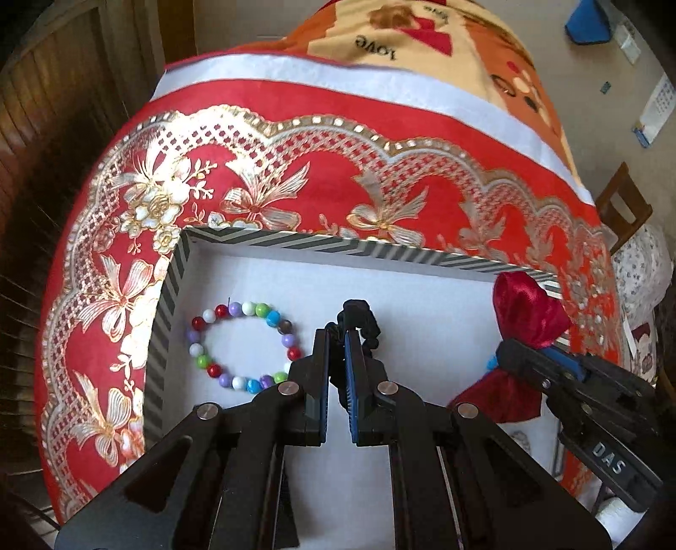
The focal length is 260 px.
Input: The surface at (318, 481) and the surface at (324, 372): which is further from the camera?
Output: the surface at (318, 481)
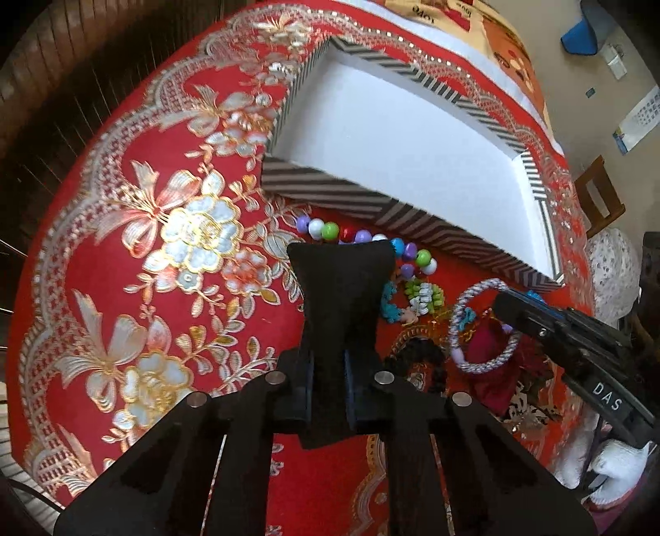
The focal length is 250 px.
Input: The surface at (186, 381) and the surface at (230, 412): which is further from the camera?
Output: the surface at (186, 381)
